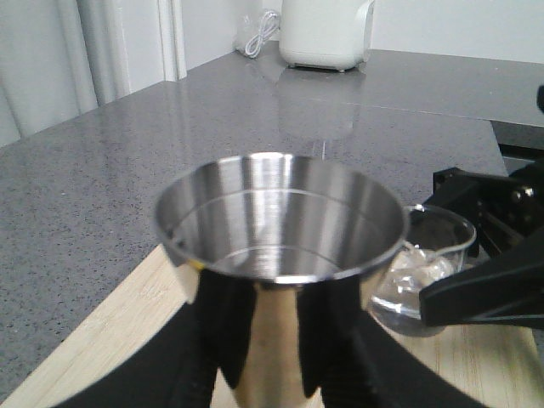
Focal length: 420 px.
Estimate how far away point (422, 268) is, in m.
0.233
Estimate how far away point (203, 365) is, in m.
0.079
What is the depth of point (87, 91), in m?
0.684
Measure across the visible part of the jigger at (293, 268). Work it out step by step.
Actual span ≈ 4.0 cm
Endpoints: (193, 309), (407, 224)
Apparent span = √((407 − 193)² + (309 − 224)²) = 230 px
